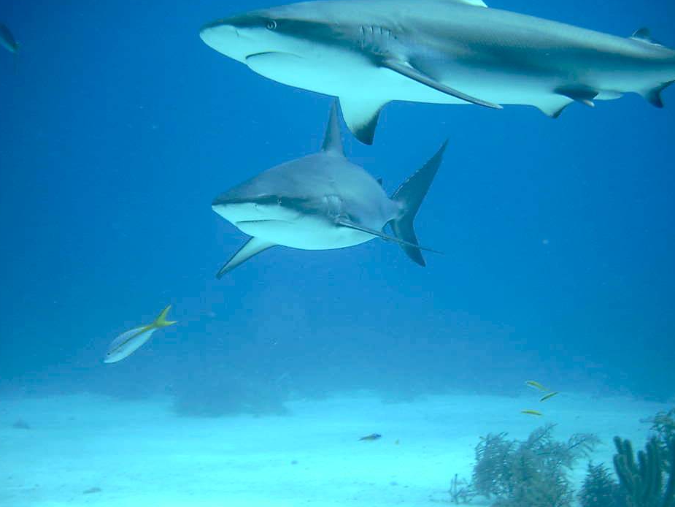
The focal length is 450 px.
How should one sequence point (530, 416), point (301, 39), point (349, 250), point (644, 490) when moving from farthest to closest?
point (349, 250), point (530, 416), point (644, 490), point (301, 39)

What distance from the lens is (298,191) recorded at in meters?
3.63

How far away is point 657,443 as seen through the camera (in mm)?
5330

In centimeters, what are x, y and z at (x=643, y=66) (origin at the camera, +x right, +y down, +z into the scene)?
(243, -148, 357)

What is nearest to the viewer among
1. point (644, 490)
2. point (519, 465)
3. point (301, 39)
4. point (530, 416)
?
point (301, 39)

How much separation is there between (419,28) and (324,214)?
5.13 ft

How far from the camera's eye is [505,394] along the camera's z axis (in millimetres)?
22955

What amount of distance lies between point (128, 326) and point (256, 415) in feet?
80.5

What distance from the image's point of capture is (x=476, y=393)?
23864 mm

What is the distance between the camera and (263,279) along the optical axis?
51.7 m

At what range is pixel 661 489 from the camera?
192 inches

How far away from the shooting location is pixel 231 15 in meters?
2.85

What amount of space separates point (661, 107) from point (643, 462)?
3903 mm

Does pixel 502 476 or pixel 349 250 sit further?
pixel 349 250

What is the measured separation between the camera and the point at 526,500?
5.69 metres

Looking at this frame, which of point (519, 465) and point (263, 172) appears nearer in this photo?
point (263, 172)

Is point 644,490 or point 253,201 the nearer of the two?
point 253,201

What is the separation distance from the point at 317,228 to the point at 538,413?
5441mm

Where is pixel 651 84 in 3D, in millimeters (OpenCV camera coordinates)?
(2635, -1419, 3765)

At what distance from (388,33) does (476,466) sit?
6.86 m

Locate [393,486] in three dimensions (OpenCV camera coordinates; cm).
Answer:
(95, 393, 746)

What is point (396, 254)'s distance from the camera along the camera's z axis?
52441 mm

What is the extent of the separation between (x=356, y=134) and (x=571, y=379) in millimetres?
29861
